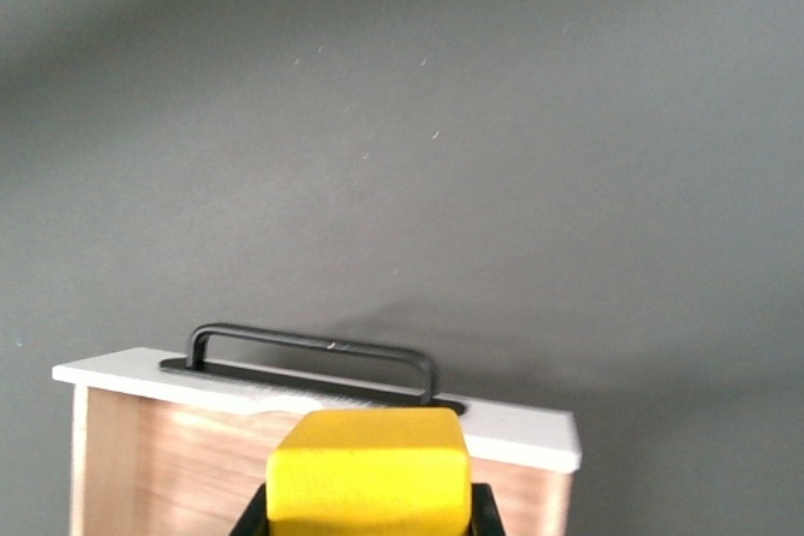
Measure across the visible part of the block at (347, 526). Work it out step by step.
Physical span ≈ 4.8 cm
Opposite edges: (270, 526), (468, 526)
Span in the image = 468 - 270 = 198 px
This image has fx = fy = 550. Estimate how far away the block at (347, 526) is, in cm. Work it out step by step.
Distance from the camera = focal length × physical span / span in the image = 550 × 4.8 / 198 = 13.3 cm
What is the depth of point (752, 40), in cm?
37.5
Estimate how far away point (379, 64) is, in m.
0.428
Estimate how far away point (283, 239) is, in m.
0.467
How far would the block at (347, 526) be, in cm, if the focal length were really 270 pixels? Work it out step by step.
Distance from the camera = focal length × physical span / span in the image = 270 × 4.8 / 198 = 6.5 cm
